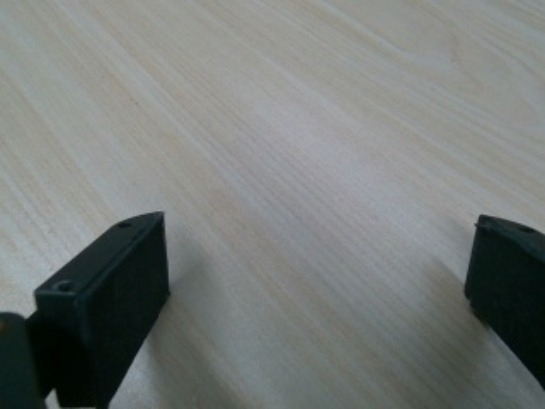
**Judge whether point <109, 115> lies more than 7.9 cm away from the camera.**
yes

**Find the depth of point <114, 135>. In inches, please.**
The depth is 5.1 in.

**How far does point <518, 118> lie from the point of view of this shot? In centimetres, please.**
Around 12.8 cm.

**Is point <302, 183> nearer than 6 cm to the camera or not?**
no

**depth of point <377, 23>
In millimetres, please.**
Depth: 155 mm.

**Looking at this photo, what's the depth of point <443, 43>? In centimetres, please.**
It's about 14.8 cm away.

